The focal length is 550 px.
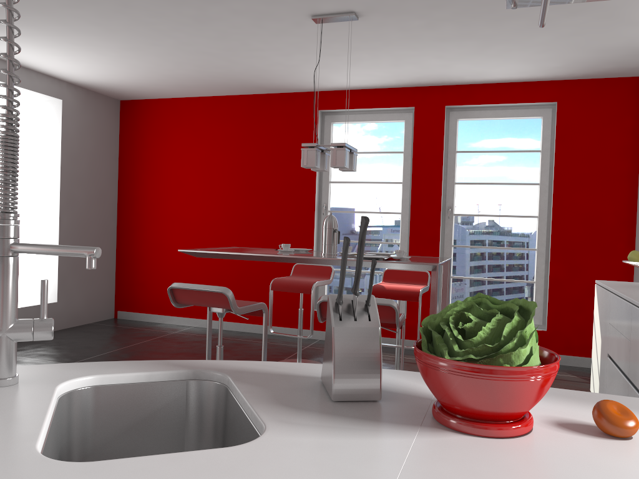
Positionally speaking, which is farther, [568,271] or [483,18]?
[568,271]

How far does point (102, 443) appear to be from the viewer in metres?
1.09

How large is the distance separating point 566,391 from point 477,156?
4574 millimetres

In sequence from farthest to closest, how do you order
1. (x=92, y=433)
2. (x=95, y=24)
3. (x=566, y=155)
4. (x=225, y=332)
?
(x=225, y=332) → (x=566, y=155) → (x=95, y=24) → (x=92, y=433)

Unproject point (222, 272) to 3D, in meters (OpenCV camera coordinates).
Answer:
(-1.08, 0.36, 6.17)

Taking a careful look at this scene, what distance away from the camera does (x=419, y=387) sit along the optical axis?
1.08 metres

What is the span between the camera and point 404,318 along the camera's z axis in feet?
9.55

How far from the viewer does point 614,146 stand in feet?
16.1

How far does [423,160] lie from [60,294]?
4.00m

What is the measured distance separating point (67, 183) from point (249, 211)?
6.35 ft

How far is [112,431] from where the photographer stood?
110cm

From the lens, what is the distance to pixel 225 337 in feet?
18.8

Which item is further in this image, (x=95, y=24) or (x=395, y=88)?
(x=395, y=88)

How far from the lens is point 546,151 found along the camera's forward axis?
17.0ft

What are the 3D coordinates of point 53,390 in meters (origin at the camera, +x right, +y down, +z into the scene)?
(-0.47, 0.27, 0.98)

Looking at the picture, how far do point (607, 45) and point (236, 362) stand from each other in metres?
4.07

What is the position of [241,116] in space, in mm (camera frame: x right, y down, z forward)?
(-859, -1353, 6073)

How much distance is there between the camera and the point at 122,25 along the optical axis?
4.03m

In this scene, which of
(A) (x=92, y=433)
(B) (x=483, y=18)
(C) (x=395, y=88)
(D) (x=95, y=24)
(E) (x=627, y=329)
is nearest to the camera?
(A) (x=92, y=433)

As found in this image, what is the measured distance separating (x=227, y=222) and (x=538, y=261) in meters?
3.24

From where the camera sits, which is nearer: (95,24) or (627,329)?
(627,329)

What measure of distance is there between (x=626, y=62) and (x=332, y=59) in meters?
2.38

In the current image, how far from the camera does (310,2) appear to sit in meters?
3.49
